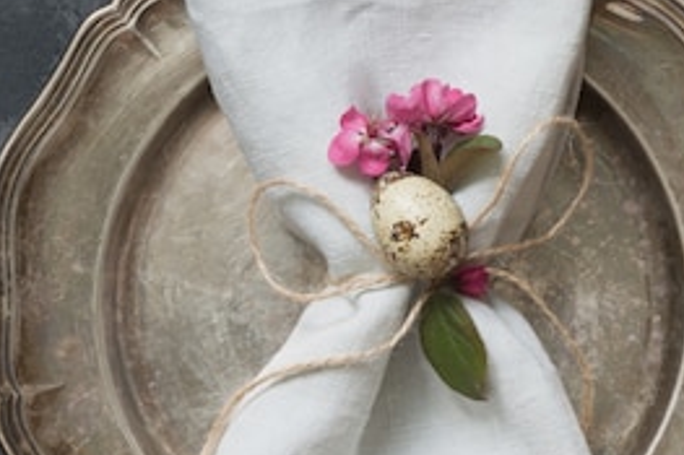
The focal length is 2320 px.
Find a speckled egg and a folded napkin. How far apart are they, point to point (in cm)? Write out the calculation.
Speckled egg: at (417, 227), depth ≈ 67.0 cm
Folded napkin: at (381, 443), depth ≈ 70.8 cm
Offset across the image ≈ 6.6 cm
Depth offset = 70.8 - 67.0 = 3.8 cm
Total distance = √(offset across the image² + depth offset²) = √(6.6² + 3.8²) = 7.6 cm
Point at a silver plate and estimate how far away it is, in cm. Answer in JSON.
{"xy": [201, 313], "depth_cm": 73.4}
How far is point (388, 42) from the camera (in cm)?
70.3
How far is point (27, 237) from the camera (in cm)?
71.9
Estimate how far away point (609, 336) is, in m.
0.733
